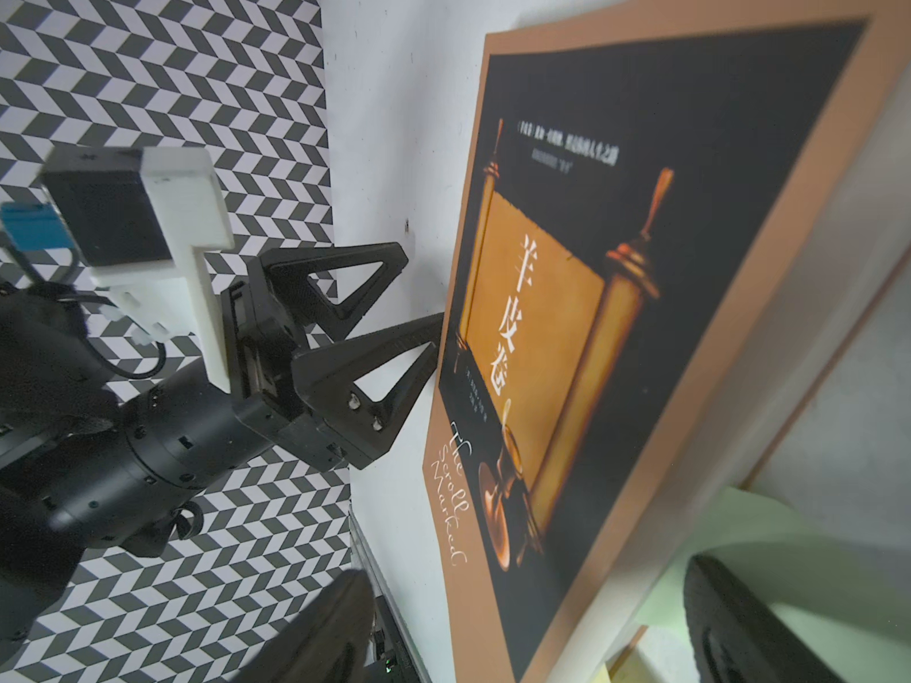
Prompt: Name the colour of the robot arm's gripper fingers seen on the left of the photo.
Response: Black

Prompt: What left-right shift would put the TCP in line with the book at (x=608, y=298)?
Response: Centering the tool tip on the book at (x=608, y=298) calls for a sideways translation of 0.026 m right.

Prompt: Looking at the wrist feed, should the fingers be moved up or down to point at the spot at (x=757, y=537)?
Response: Seen from the hand camera, aiming at the spot at (x=757, y=537) calls for a shift up.

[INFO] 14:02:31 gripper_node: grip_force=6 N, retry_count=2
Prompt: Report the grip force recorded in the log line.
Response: The recorded grip force is 6 N.

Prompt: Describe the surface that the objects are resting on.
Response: A plain white tabletop

Prompt: Check whether the spot at (x=757, y=537) lies right of the TCP.
Response: Yes.

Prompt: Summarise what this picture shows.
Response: A black robot gripper reaches toward a book with a scroll and Chinese characters on its dark cover, with a black and white patterned backdrop behind it.

